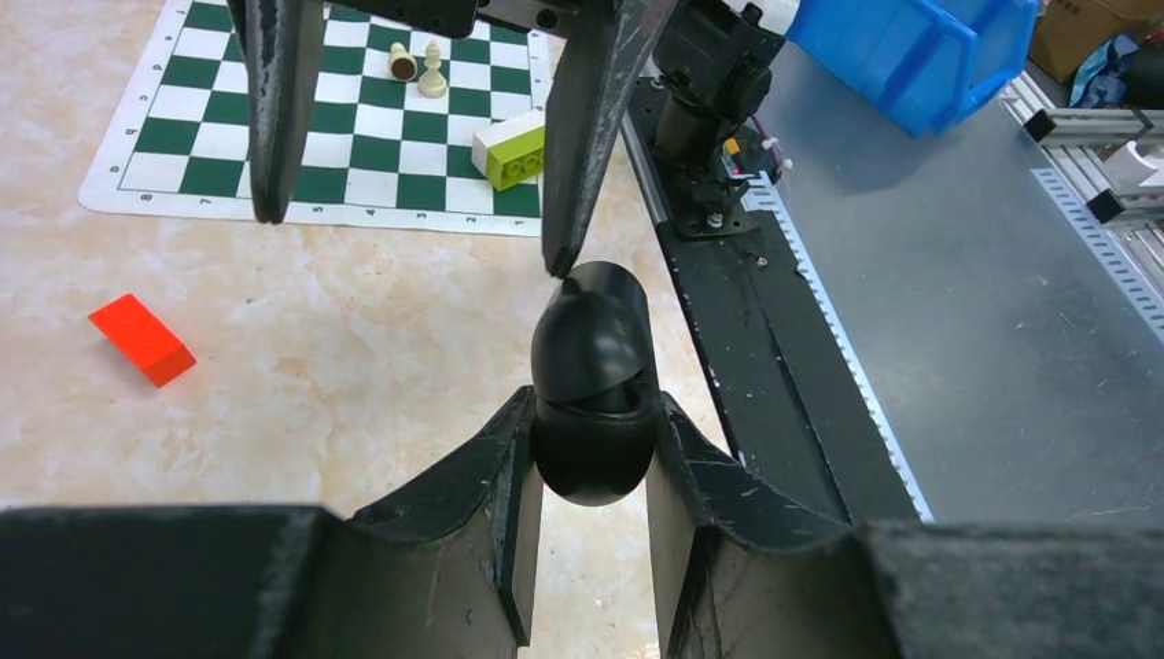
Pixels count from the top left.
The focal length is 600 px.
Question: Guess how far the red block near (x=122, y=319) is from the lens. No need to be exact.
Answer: Depth: 13in.

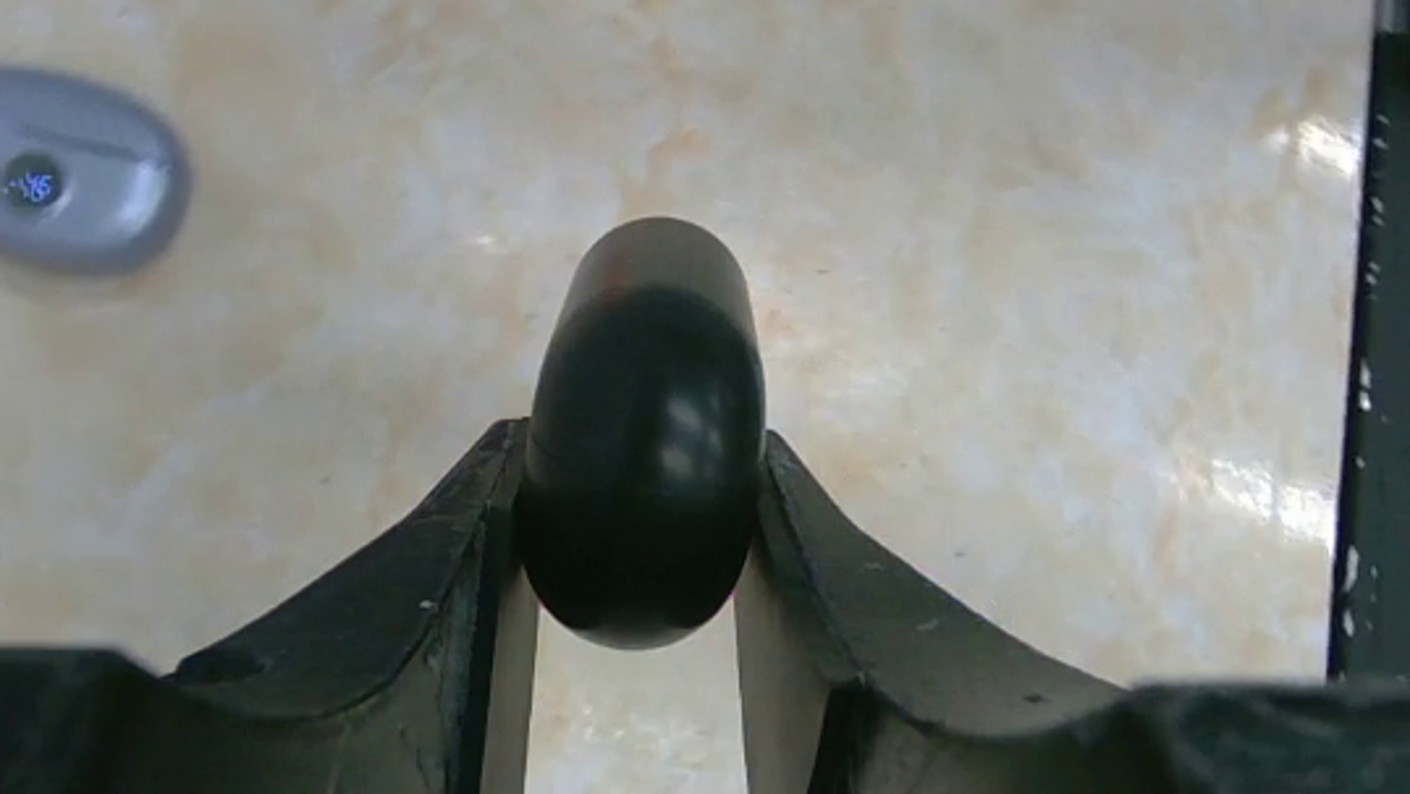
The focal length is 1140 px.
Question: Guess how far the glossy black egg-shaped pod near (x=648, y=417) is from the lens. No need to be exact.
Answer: Depth: 4in.

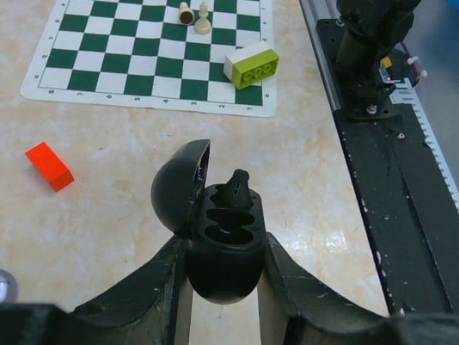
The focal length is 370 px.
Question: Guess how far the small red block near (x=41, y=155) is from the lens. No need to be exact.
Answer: Depth: 16in.

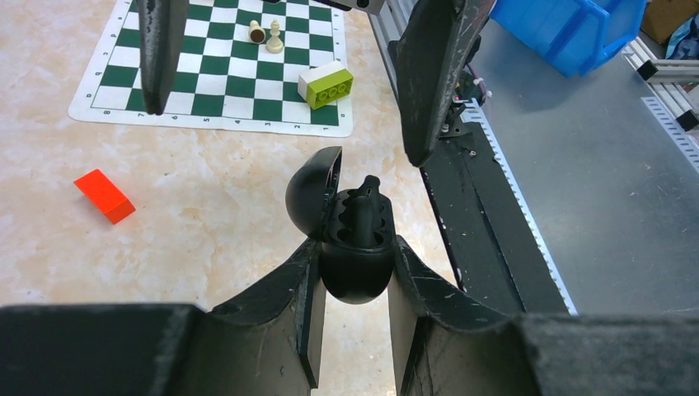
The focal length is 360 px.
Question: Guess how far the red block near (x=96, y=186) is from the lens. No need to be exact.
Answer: Depth: 14in.

